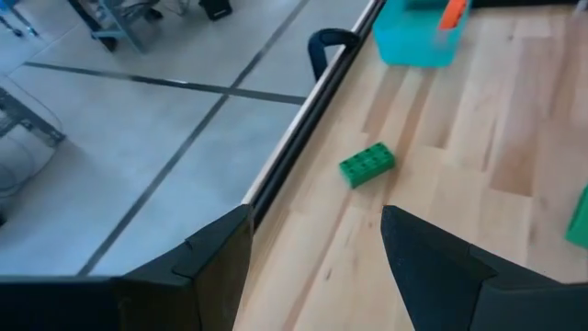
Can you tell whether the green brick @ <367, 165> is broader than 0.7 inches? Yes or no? yes
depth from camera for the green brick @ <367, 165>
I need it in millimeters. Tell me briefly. The green brick @ <367, 165> sits 369 millimeters from the camera.
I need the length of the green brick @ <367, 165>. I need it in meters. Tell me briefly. The actual length of the green brick @ <367, 165> is close to 0.068 meters.
